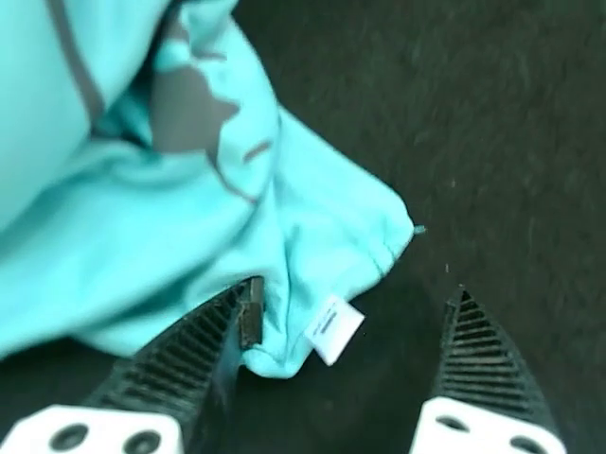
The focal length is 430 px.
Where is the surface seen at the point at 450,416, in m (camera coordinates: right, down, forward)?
(0.028, 0.035, 0.077)

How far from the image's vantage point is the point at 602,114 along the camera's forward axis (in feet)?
0.490

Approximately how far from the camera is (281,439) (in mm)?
121

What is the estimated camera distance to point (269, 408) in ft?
0.402

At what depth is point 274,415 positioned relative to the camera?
0.122 meters

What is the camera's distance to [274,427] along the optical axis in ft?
0.398

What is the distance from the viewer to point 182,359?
93 mm

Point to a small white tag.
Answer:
[333,328]

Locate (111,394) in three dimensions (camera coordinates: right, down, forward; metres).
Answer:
(-0.035, 0.033, 0.083)

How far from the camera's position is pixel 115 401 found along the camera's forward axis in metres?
0.082

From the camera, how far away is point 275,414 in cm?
12.2
